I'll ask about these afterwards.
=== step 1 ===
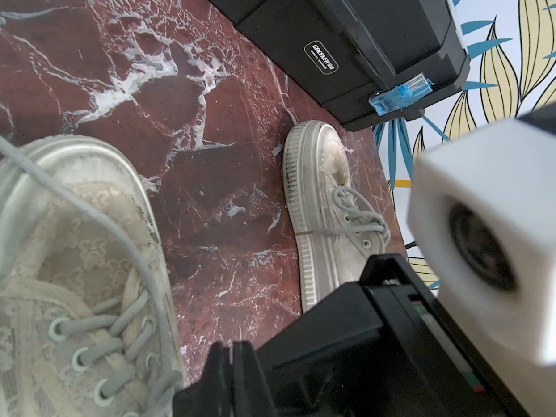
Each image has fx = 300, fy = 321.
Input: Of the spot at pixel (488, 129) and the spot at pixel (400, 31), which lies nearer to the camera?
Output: The spot at pixel (488, 129) is closer.
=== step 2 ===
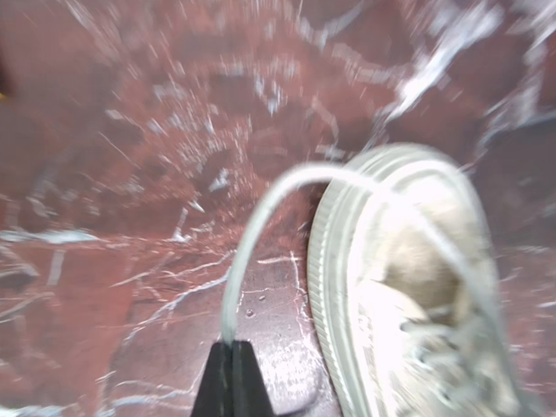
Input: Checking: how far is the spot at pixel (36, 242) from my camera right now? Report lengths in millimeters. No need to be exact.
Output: That's 173 mm.
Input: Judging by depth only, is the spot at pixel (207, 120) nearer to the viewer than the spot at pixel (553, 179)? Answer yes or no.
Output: Yes
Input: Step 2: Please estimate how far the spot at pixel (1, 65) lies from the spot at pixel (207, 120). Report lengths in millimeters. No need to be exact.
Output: That's roughly 139 mm.
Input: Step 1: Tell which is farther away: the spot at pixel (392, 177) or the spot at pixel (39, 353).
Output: The spot at pixel (392, 177) is further away.
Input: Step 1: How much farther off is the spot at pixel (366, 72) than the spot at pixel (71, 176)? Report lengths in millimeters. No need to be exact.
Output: Around 279 mm deeper.
